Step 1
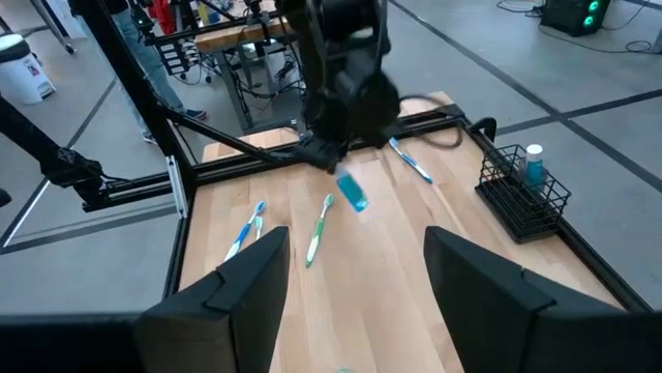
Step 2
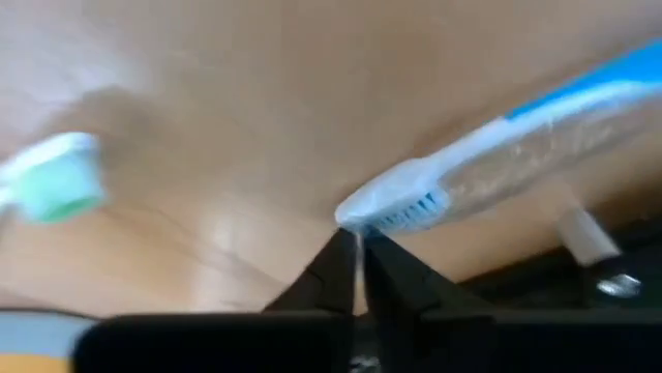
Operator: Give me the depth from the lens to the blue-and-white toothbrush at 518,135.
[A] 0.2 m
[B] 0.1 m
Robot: B
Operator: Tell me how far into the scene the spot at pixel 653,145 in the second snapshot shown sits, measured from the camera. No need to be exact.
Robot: 0.1 m
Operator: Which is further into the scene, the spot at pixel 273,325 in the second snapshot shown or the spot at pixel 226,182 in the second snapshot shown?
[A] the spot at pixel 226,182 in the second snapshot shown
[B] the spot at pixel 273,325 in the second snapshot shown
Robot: A
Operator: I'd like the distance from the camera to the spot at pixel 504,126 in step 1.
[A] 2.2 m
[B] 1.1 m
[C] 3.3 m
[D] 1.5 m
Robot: A
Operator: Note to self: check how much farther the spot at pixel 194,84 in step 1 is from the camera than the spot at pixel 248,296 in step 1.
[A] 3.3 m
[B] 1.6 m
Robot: A
